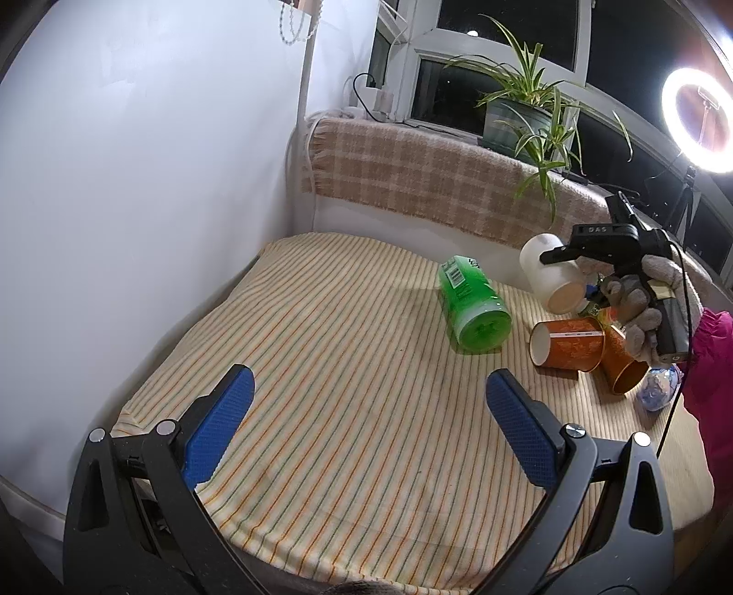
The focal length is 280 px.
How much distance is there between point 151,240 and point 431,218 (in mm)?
389

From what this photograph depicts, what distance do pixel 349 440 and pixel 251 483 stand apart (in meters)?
0.083

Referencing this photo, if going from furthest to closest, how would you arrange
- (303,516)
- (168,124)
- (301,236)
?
1. (301,236)
2. (168,124)
3. (303,516)

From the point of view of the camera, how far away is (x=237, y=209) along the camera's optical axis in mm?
346

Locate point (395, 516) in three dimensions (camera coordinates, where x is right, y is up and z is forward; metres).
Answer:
(0.019, -0.158, 0.148)

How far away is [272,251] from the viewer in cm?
42.7

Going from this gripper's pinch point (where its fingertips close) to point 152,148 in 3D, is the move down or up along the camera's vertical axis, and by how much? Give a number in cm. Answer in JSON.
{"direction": "up", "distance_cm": 16.5}

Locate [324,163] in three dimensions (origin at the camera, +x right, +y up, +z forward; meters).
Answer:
(-0.072, 0.209, 0.427)

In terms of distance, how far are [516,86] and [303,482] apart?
0.651 m

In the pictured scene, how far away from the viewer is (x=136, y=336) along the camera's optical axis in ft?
0.719

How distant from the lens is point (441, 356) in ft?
0.930

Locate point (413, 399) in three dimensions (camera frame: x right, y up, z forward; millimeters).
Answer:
(40, -97, 234)

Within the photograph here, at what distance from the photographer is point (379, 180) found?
1.384 ft

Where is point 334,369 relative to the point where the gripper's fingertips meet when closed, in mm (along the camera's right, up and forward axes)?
(-31, -37, 119)

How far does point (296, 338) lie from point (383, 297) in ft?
0.409

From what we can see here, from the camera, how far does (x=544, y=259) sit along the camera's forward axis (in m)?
0.294

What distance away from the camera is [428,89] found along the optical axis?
926 millimetres

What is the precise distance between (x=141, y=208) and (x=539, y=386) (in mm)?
448

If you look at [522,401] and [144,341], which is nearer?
[522,401]

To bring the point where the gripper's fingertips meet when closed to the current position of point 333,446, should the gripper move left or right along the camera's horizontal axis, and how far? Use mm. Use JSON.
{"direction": "left", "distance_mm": 26}

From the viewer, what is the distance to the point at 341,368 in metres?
0.252

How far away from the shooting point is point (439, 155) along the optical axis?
1.221 feet

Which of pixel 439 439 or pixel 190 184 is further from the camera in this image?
pixel 190 184

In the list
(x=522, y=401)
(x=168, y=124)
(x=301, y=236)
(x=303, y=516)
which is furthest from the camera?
(x=301, y=236)

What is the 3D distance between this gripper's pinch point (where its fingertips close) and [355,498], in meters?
0.114

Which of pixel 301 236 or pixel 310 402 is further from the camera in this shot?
pixel 301 236

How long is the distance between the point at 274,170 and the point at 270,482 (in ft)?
1.352
